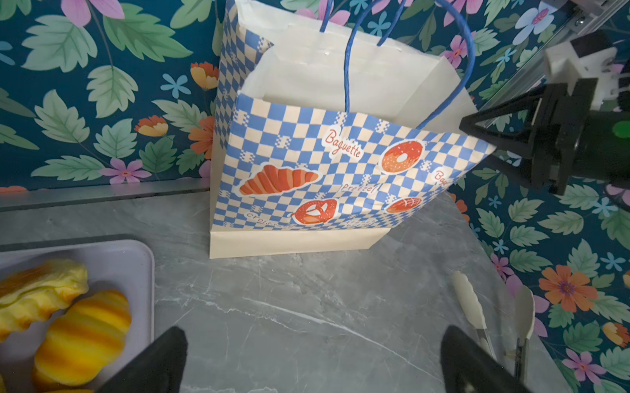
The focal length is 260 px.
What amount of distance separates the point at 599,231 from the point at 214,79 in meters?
0.705

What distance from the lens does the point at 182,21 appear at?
26.9 centimetres

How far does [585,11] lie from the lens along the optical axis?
42.9 cm

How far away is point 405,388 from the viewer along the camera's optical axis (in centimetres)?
38.4

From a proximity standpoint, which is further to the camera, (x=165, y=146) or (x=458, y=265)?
(x=458, y=265)

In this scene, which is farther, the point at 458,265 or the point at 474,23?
the point at 458,265

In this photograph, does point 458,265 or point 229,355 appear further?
point 458,265

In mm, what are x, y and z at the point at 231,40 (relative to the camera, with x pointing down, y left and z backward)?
(-133, 76, -235)

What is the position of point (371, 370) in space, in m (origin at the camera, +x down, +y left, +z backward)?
(0.236, -0.082, -0.379)

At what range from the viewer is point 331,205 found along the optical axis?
0.294 m

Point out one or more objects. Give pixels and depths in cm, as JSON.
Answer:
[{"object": "bread", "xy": [83, 336], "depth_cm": 25.4}, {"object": "tray", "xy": [135, 255], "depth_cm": 34.9}]

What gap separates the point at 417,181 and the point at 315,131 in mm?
150

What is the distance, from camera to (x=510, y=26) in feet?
1.392

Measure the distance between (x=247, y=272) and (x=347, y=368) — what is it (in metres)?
0.192

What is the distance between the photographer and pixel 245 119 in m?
0.182

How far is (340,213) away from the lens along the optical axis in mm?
313

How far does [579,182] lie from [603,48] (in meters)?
0.356

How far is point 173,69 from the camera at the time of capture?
0.304 metres
